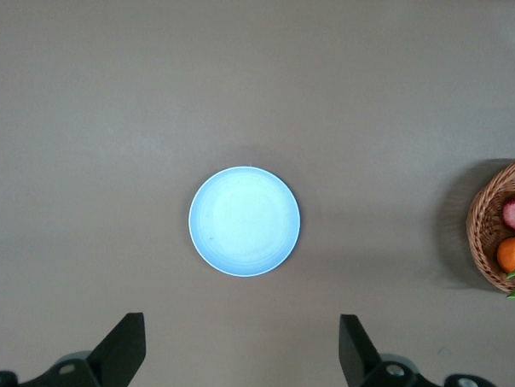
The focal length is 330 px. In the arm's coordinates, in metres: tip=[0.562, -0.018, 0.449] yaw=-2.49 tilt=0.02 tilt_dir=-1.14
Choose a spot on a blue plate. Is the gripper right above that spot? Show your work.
Blue plate: pixel (244, 222)
Where the gripper would land: (256, 226)
Offset right in the picture ≈ -0.022 m
Offset up in the picture ≈ 0.008 m
Picture right, in the arm's axes = (cos(yaw), sin(yaw)) = (cos(-2.49), sin(-2.49)) = (-0.795, -0.606)
Picture up, in the arm's axes = (-sin(yaw), cos(yaw)) = (0.606, -0.795)
Move = offset right × picture right + offset up × picture up = -0.022 × (-0.795, -0.606) + 0.008 × (0.606, -0.795) = (0.022, 0.007) m
Target = tip + move = (0.562, -0.018) + (0.022, 0.007) = (0.584, -0.011) m
Length of the move = √(0.022² + 0.007²) = 0.023 m
Lined up (within 0.02 m)? 0.023 ≥ 0.02, so no
